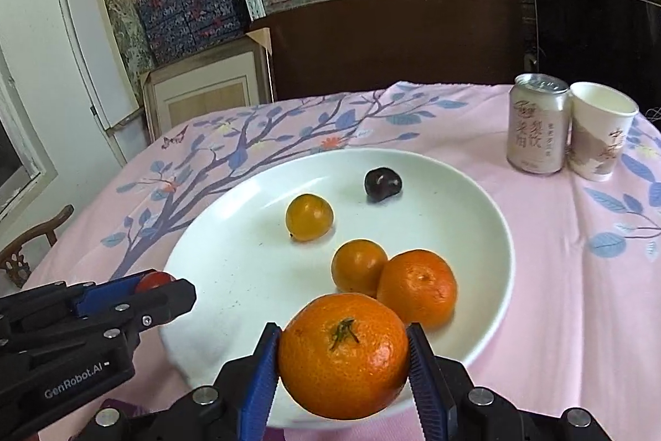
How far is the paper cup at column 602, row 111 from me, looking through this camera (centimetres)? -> about 21.9 centimetres
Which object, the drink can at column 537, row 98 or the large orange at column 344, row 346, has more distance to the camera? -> the drink can
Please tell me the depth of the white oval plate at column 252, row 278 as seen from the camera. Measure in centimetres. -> about 26.3 centimetres
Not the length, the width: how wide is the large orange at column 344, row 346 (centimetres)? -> about 4.0 centimetres
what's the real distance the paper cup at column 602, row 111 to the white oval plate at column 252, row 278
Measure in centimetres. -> about 33.6 centimetres
